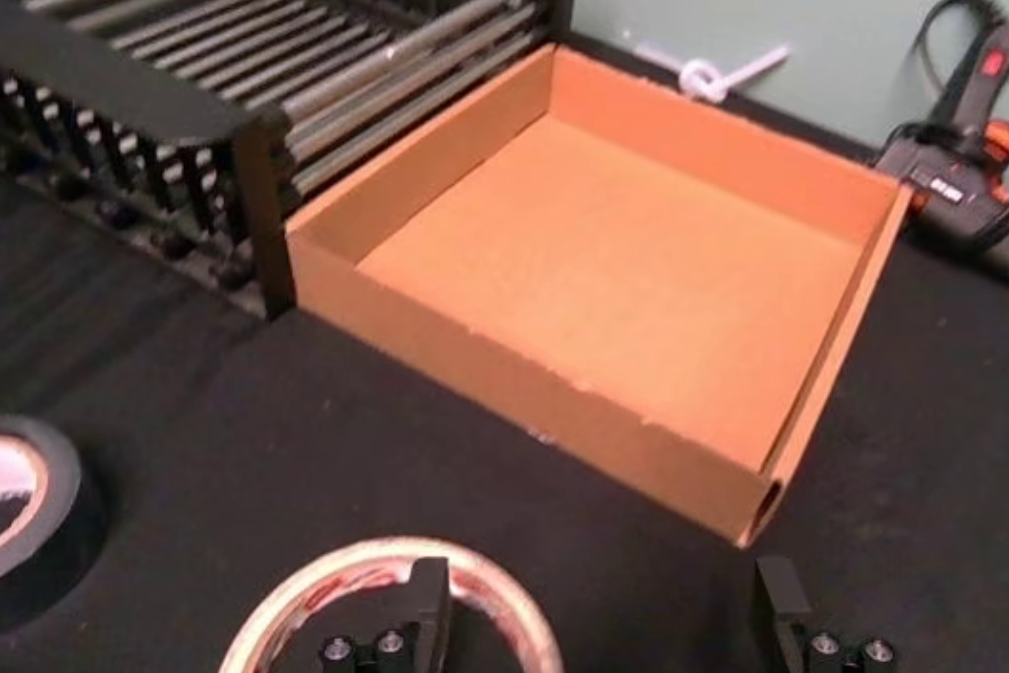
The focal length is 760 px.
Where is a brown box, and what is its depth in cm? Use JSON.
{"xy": [616, 262], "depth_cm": 34.6}
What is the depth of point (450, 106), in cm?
36.0
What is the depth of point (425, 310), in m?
0.26
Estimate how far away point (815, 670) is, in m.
0.15
